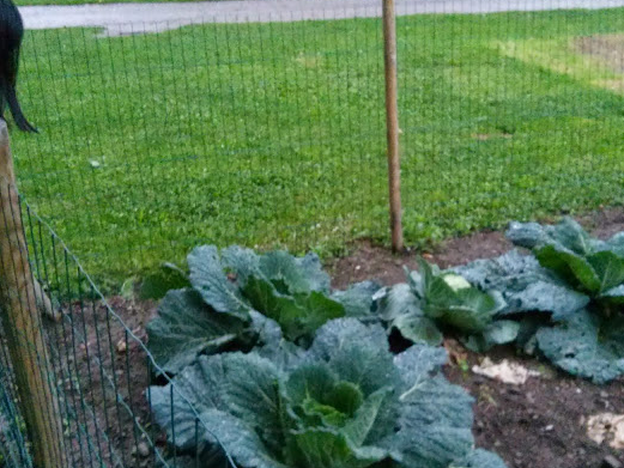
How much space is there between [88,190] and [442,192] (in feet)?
8.36

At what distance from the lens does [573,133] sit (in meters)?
7.15

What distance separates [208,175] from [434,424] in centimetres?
376

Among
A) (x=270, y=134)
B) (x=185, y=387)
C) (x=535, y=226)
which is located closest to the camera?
(x=185, y=387)

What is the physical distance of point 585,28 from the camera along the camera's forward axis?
9152mm

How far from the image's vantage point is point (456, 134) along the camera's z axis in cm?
711

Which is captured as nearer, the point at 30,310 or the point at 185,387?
the point at 30,310

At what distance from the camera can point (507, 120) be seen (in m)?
7.41

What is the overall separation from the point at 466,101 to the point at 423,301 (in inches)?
173

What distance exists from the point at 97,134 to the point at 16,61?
3.35 metres

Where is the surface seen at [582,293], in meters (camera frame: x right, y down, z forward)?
(1.35, 0.30, 4.13)

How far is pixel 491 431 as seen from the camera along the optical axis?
3.48 meters

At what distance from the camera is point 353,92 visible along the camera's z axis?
7.89 metres

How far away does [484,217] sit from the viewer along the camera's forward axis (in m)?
5.61

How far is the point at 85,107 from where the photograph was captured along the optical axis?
7413 mm

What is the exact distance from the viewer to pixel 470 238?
5.36 meters

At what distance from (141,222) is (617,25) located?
239 inches

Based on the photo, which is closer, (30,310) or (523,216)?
(30,310)

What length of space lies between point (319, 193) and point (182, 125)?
6.00ft

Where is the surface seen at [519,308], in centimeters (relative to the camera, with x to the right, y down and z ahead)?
(103, 37, 411)

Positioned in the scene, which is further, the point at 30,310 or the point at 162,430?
the point at 162,430

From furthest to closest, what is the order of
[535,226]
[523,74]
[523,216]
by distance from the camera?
[523,74] > [523,216] > [535,226]

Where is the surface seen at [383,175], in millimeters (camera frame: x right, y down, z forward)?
(541, -441, 6266)
